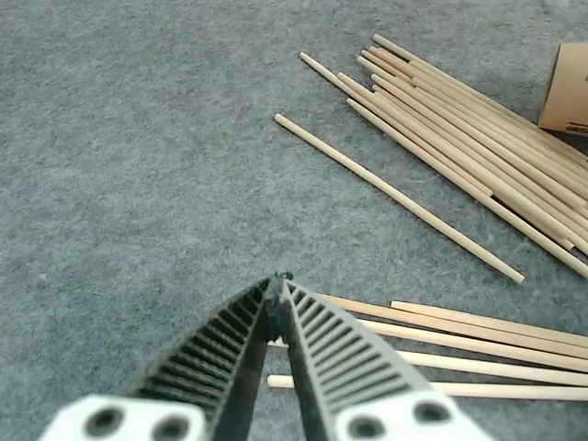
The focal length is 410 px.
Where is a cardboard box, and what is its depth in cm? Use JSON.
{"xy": [566, 86], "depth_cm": 26.4}
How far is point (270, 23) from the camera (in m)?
0.388
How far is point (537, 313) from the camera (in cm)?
21.6
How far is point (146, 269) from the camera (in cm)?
24.8
